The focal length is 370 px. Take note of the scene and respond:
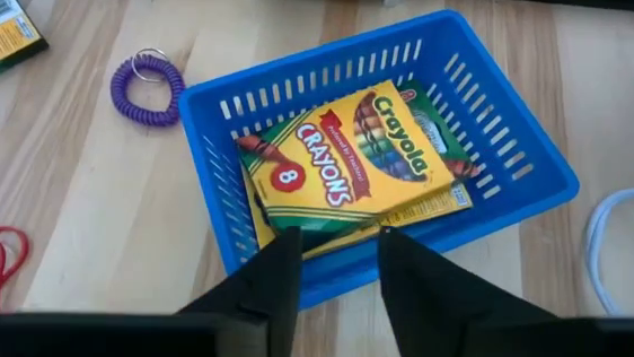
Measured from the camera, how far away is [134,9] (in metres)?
0.268

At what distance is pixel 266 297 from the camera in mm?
63

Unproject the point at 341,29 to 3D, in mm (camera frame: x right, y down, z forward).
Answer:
(17, -107, 264)

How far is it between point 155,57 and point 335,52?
13.6 centimetres

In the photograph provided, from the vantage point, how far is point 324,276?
19.1 cm

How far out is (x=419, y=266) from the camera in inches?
3.03

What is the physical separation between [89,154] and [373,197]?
6.94 inches

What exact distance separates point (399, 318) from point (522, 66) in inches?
9.25

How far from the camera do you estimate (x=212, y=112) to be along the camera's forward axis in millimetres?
182

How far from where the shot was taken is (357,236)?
0.623 ft

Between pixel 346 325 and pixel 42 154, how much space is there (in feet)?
0.693

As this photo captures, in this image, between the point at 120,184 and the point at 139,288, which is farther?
the point at 120,184

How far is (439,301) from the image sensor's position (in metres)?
0.066

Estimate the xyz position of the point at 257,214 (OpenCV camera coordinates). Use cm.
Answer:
(-3.1, 1.9, 19.2)

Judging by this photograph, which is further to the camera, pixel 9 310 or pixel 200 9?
pixel 200 9

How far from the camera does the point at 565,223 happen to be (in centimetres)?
21.2

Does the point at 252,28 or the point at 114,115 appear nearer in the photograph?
the point at 114,115
